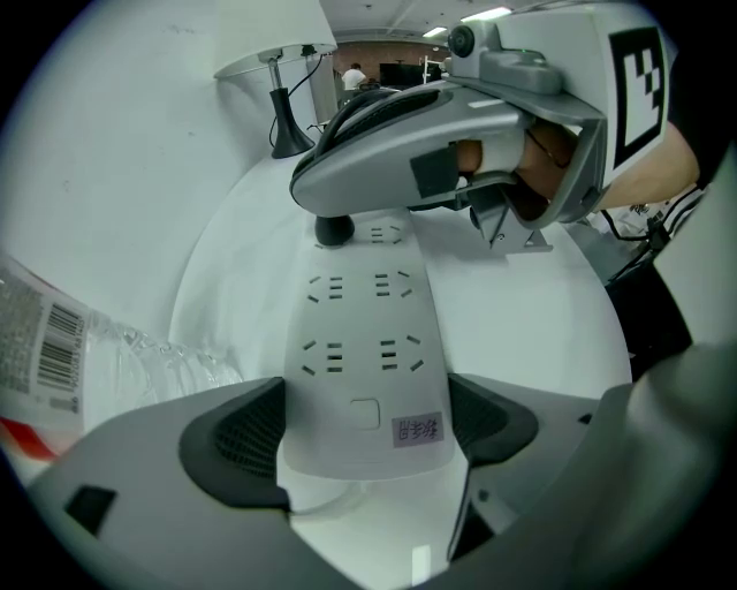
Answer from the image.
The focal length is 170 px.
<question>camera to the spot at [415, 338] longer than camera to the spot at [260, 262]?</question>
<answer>Nope.</answer>
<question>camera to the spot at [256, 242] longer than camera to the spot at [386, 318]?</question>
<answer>Yep.</answer>
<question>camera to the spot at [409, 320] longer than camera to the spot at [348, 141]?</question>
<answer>Yep.</answer>
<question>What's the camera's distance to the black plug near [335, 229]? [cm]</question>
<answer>11.5 cm.</answer>
